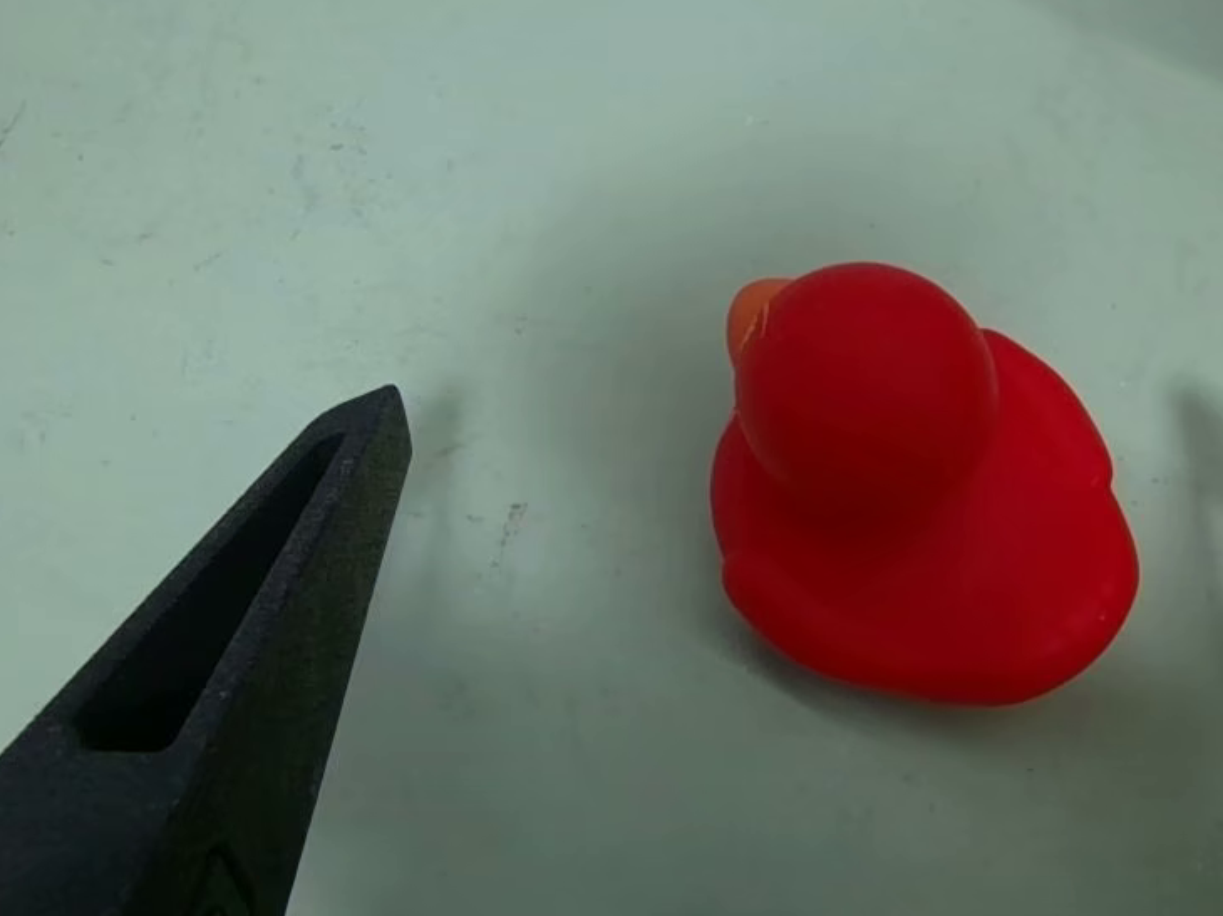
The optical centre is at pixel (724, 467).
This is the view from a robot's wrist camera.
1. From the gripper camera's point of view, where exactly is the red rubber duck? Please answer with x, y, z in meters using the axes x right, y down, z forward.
[0.021, 0.006, 0.115]
